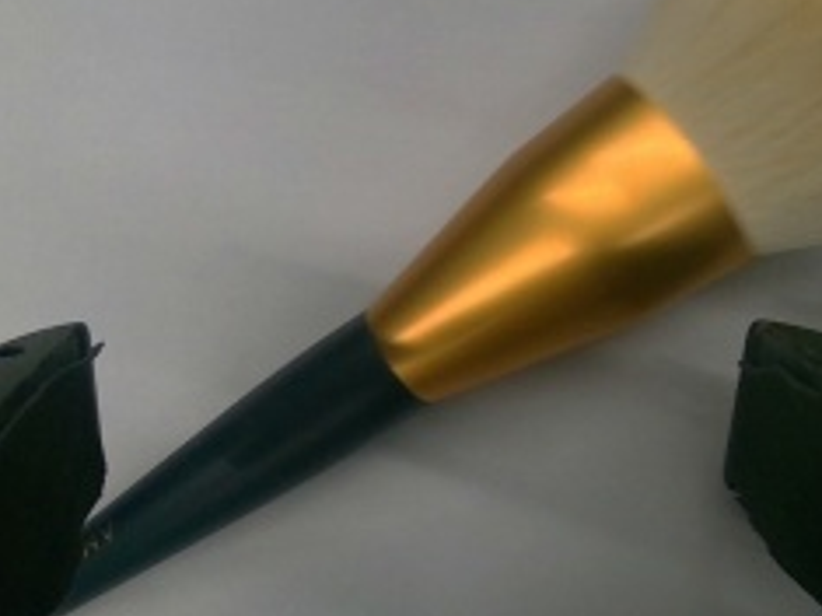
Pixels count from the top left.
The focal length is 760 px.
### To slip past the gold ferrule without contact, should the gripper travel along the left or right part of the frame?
left

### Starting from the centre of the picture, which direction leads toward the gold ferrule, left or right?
right

